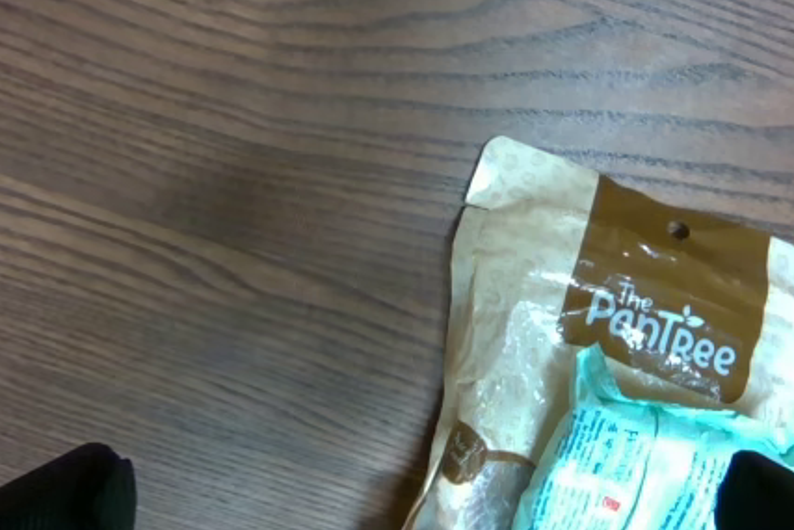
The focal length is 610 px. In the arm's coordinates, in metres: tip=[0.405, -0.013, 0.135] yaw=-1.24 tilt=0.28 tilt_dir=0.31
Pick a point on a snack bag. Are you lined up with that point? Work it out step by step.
Snack bag: at (716, 313)
Spot straight below the gripper: (411, 291)
Gap right in the image ≈ 0.106 m
Gap up in the image ≈ -0.002 m
Image right, in the arm's axes = (cos(yaw), sin(yaw)) = (cos(-1.24), sin(-1.24)) = (0.325, -0.946)
Image up, in the arm's axes = (-sin(yaw), cos(yaw)) = (0.946, 0.325)
Move = gap right × image right + gap up × image up = 0.106 × (0.325, -0.946) + (-0.002) × (0.946, 0.325) = (0.033, -0.101) m
Goal = tip + move = (0.405, -0.013) + (0.033, -0.101) = (0.438, -0.114) m
Distance to move = √(0.033² + (-0.101)²) = 0.106 m
Lined up (within 0.02 m)? 0.106 ≥ 0.02, so no
